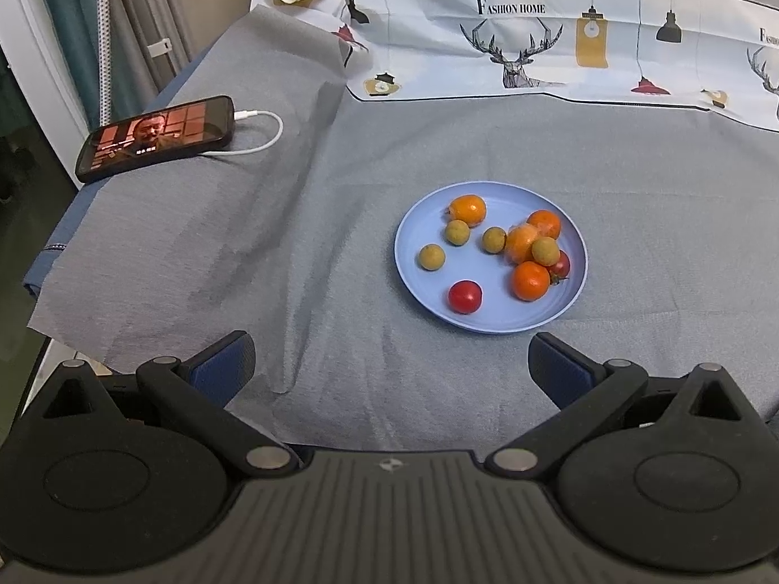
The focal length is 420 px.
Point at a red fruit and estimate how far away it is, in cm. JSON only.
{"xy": [464, 298], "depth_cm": 37.8}
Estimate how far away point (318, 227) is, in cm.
47.6
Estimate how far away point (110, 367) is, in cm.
22.0
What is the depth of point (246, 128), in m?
0.369
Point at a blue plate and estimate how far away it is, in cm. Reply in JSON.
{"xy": [502, 314], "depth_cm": 38.5}
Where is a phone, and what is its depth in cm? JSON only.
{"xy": [185, 130], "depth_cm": 34.3}
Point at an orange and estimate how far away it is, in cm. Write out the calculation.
Location: (530, 280)
Edge pixels: (522, 299), (537, 264)
Span in pixels = √((537 − 522)² + (299 − 264)²) = 38 px
Physical span ≈ 3.7 cm
Depth = focal length × physical span ÷ span in pixels = 420 × 3.7 ÷ 38 = 40.9 cm
